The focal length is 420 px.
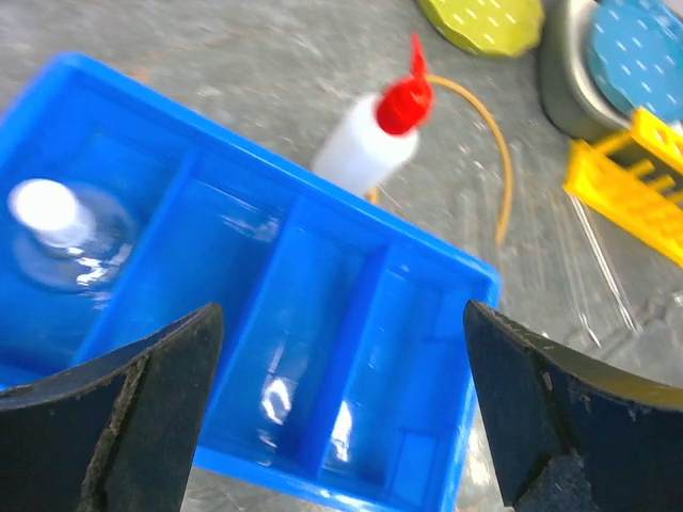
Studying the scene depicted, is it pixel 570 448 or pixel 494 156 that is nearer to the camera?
pixel 570 448

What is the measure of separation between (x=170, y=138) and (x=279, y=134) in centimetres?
11.6

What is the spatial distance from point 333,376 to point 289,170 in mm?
161

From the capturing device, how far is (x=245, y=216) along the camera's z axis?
35.5 centimetres

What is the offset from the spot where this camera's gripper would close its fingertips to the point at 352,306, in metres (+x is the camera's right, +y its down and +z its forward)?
(0.006, 0.023, 0.208)

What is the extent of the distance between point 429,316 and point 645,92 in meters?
0.445

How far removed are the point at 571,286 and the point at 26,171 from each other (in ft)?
1.714

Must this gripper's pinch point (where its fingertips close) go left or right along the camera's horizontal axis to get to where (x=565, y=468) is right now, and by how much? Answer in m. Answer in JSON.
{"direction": "right", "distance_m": 0.043}

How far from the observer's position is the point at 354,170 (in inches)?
13.10

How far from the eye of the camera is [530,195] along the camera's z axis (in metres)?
0.495

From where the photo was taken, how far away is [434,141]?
0.458m

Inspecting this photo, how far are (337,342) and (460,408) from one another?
11.0 centimetres

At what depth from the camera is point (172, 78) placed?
364 millimetres

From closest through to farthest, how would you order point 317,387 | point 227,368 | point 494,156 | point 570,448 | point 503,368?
point 570,448
point 503,368
point 227,368
point 317,387
point 494,156

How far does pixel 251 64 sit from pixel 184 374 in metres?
0.358

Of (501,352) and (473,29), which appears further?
(473,29)

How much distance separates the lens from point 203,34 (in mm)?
384

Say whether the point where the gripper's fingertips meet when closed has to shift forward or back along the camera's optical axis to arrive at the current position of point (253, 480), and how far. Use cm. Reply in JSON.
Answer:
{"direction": "forward", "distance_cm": 9.2}

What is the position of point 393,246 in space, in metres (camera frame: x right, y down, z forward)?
(0.037, -0.009, 0.337)

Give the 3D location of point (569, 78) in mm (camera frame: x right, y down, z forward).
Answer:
(263, -213, 491)

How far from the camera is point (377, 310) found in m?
0.379

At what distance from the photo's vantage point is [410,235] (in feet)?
1.034

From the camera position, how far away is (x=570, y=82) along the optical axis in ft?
1.603

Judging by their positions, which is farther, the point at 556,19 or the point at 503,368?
the point at 556,19

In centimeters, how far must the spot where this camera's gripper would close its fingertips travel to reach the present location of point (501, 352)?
5.7

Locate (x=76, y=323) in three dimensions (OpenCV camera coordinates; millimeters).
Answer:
(-191, 47, 292)

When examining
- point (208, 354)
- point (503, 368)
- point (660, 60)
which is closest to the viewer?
point (503, 368)
